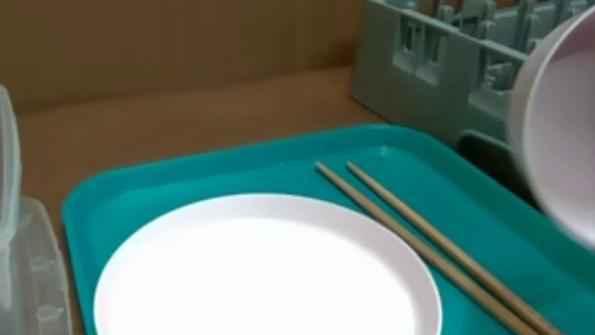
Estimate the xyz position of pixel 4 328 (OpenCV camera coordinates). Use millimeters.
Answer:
(-126, 70, 250)

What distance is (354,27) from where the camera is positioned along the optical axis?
0.686 meters

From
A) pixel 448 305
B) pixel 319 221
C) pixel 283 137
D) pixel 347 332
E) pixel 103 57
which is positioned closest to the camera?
pixel 347 332

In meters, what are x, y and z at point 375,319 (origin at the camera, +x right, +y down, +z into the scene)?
(0.042, 0.084, 0.344)

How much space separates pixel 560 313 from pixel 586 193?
87 mm

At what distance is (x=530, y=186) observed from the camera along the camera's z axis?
1.002 feet

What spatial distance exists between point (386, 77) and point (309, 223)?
22.0 centimetres

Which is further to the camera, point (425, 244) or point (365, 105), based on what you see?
point (365, 105)

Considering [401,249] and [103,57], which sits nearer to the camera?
[401,249]

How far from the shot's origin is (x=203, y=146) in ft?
1.715

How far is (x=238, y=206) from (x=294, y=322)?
9.9 centimetres

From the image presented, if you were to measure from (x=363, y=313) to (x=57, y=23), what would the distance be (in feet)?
1.287

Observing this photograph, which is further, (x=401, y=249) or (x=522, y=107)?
(x=401, y=249)

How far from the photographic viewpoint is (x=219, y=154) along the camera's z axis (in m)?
0.477

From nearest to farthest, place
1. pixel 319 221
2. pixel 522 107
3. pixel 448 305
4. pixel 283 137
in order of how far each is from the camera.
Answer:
pixel 522 107
pixel 448 305
pixel 319 221
pixel 283 137

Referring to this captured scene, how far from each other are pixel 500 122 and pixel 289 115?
19.9 centimetres

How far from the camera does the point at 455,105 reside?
504mm

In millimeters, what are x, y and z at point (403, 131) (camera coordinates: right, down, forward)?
(87, -30, 524)

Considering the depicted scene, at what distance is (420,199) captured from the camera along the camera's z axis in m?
0.461

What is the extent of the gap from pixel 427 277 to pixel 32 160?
0.330 meters

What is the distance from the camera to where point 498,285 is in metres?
0.374

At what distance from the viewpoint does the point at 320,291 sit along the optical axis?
14.25 inches

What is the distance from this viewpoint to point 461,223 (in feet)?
1.436
